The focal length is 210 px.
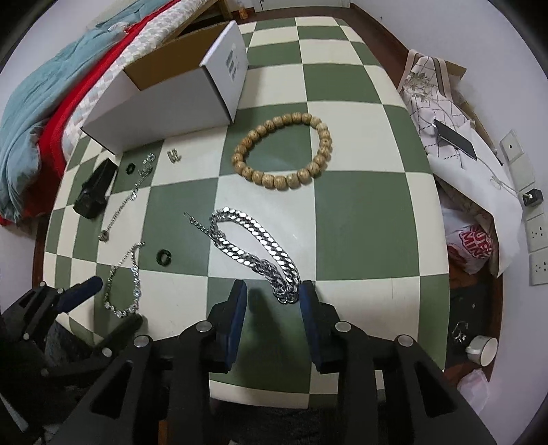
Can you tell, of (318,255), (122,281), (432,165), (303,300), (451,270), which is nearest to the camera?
(303,300)

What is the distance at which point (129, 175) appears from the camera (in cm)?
18.8

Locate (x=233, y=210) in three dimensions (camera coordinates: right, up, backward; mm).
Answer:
(-28, 16, -152)

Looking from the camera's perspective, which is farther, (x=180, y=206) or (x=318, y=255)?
(x=180, y=206)

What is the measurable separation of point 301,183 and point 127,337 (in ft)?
0.61

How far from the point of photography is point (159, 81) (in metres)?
0.21

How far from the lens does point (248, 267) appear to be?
0.457ft

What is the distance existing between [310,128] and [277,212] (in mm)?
80

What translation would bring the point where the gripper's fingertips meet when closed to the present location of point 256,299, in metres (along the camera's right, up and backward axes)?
(-0.012, -0.007, -0.004)

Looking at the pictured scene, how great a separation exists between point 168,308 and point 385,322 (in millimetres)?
156

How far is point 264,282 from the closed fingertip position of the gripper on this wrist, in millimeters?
10

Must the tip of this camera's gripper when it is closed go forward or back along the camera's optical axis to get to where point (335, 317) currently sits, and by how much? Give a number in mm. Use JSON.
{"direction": "back", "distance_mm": 44}

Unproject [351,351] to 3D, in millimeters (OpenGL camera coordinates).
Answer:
(27, -41, -61)

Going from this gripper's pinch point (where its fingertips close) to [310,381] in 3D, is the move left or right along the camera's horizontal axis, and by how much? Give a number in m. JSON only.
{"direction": "right", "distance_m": 0.024}

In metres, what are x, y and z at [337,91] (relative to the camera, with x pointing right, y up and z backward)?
(0.063, 0.139, -0.167)

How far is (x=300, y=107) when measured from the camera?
16.8 cm

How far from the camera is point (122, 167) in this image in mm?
196

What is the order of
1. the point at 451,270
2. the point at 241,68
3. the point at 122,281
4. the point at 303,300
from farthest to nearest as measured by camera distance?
1. the point at 451,270
2. the point at 241,68
3. the point at 122,281
4. the point at 303,300

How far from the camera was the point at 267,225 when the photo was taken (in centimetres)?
14.4

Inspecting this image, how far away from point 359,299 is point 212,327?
0.09 metres

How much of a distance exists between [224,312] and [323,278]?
0.221 feet

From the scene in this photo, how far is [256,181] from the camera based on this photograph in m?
0.15

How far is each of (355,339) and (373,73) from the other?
0.838 feet

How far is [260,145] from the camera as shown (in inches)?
6.42

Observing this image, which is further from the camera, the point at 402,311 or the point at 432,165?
the point at 432,165

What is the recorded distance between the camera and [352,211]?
0.14 metres

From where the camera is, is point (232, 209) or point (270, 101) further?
point (270, 101)
